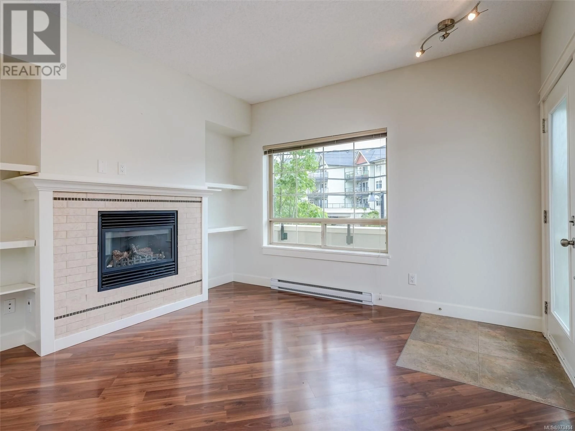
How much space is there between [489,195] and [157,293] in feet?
11.7

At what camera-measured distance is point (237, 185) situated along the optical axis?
14.7ft

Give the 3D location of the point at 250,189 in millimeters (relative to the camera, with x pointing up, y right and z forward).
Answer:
(404, -564, 4414)

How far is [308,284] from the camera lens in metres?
3.87

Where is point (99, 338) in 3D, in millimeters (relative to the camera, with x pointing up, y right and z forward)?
(-1098, -1676, 2572)

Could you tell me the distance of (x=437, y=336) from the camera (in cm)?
258

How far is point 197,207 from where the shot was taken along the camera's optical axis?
354 centimetres

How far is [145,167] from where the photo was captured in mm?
3041

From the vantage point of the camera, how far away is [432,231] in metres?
3.13

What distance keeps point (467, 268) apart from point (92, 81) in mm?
4019

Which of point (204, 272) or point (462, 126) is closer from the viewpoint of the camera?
point (462, 126)

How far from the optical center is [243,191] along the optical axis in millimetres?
4488

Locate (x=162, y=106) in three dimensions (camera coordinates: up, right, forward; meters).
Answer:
(1.21, -1.38, 3.21)

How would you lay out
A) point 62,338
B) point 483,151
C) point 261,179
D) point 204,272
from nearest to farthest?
1. point 62,338
2. point 483,151
3. point 204,272
4. point 261,179

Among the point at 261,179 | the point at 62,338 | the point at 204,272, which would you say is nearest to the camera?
the point at 62,338

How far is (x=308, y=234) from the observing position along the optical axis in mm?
4086

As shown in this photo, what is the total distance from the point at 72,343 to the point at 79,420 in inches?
43.2

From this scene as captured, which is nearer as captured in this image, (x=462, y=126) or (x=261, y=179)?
(x=462, y=126)

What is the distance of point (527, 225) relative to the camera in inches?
106

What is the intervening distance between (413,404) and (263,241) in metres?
2.92

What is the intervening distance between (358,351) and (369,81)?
296cm

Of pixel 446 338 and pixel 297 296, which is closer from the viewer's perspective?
pixel 446 338

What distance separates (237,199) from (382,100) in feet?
8.13
